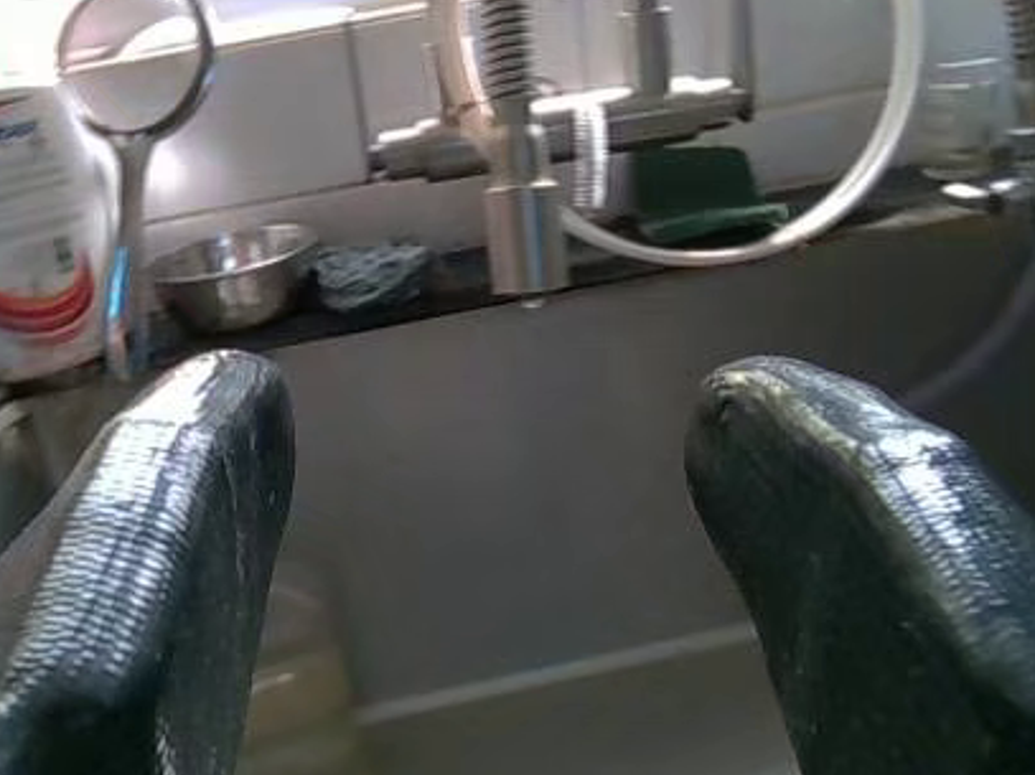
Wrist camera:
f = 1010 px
What's the bowl near (230, 283)'s width? Give it in cm. Return JSON. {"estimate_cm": 7.0}
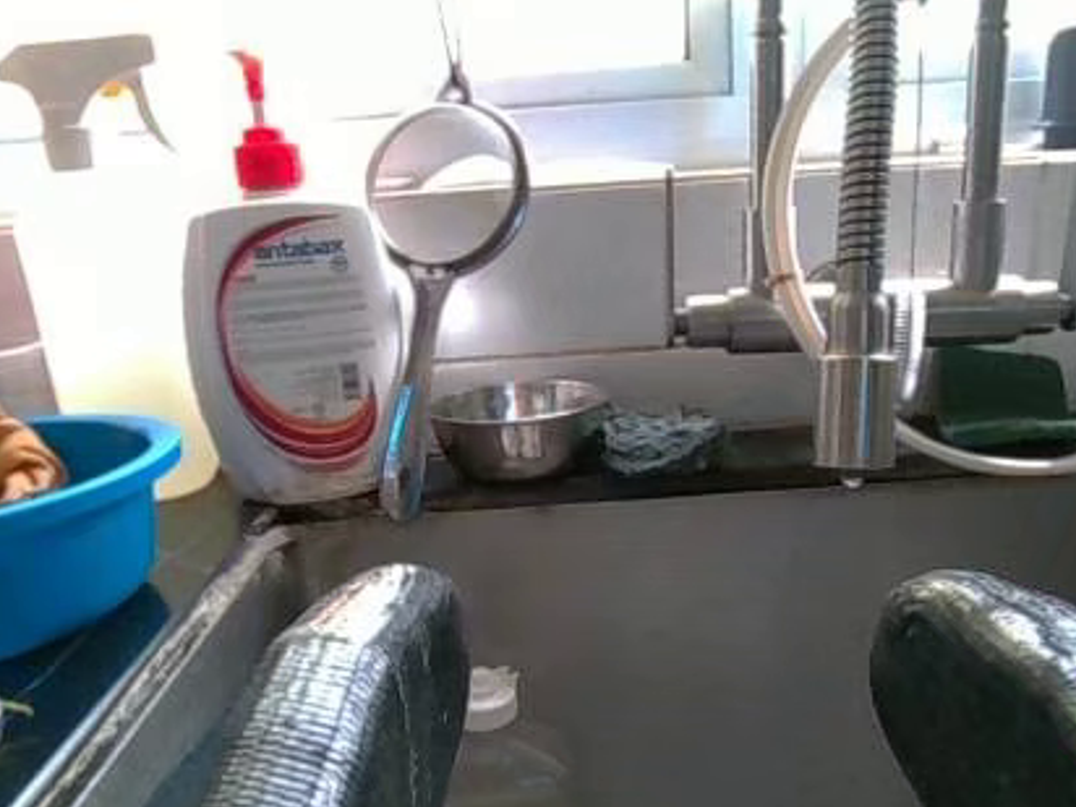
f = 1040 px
What's the small steel bowl near (507, 434)'s width? Give it in cm. Return JSON. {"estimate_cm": 7.4}
